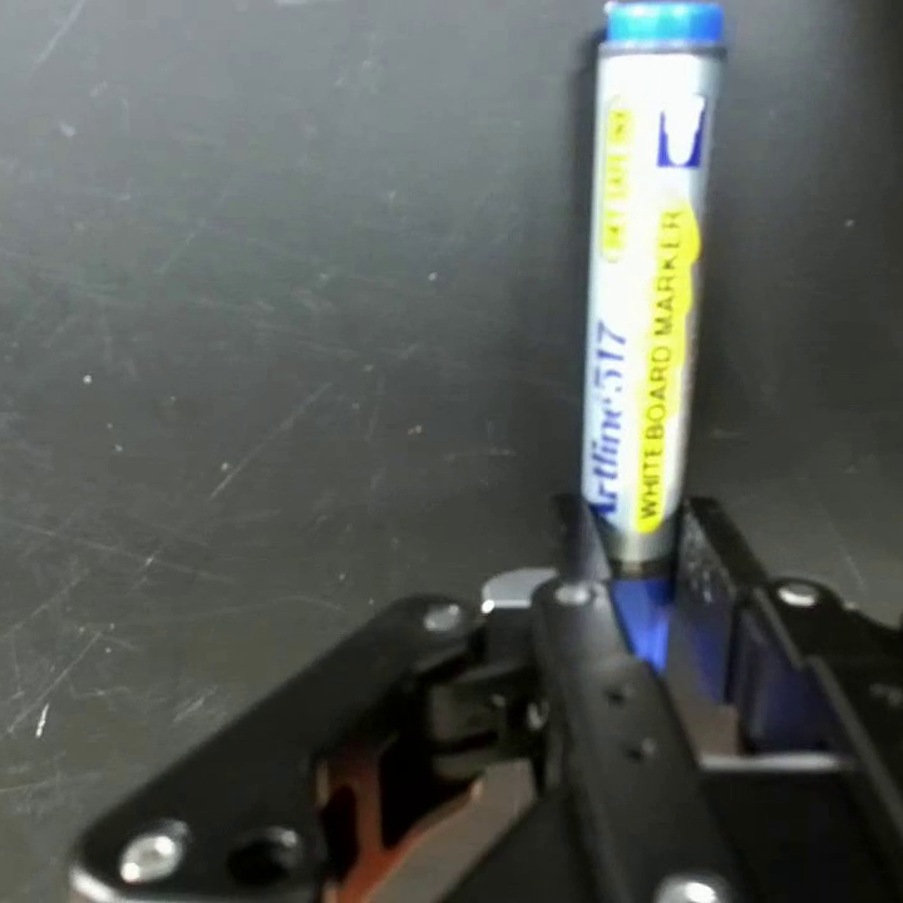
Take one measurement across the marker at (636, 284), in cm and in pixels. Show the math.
Real size ≈ 1.7 cm
Opposite edges: (591, 280), (698, 290)
Size in the image = √((698 − 591)² + (290 − 280)²) = 107 px
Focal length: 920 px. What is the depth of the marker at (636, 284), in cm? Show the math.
Distance from the camera = focal length × real size / size in the image = 920 × 1.7 / 107 = 14.6 cm
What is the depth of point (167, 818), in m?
0.086
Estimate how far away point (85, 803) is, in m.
0.209
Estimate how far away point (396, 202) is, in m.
0.158
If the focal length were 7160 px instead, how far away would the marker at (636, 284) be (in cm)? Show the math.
Distance from the camera = focal length × real size / size in the image = 7160 × 1.7 / 107 = 113.8 cm
